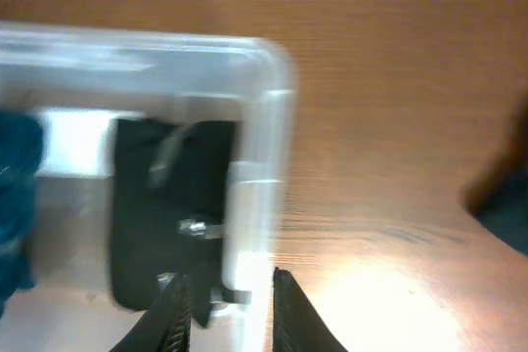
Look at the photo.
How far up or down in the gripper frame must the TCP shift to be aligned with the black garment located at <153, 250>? It's 0.109 meters down.
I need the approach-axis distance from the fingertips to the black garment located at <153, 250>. About 0.158 meters, forward only.
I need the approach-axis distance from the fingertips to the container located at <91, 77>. About 0.281 meters, forward only.
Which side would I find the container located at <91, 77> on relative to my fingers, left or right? From what I can see, left.
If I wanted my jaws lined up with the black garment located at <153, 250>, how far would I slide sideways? From here, 0.059 meters to the left.
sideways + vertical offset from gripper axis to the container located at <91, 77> It's 0.139 meters to the left and 0.025 meters up.
